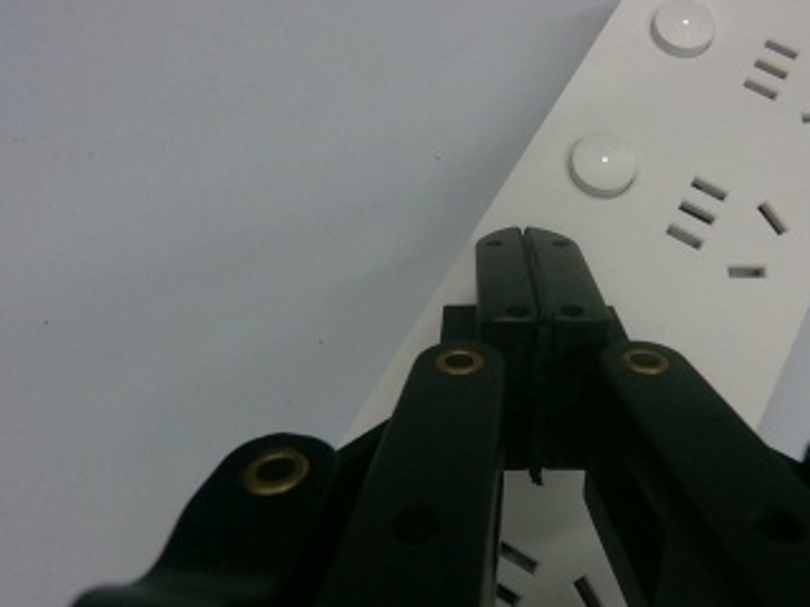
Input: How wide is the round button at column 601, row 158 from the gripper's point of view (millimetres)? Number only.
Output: 14
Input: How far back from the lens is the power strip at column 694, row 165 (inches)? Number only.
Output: 4.7
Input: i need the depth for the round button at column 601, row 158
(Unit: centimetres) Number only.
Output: 11.9
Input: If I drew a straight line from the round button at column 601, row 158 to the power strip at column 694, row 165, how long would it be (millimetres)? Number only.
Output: 21
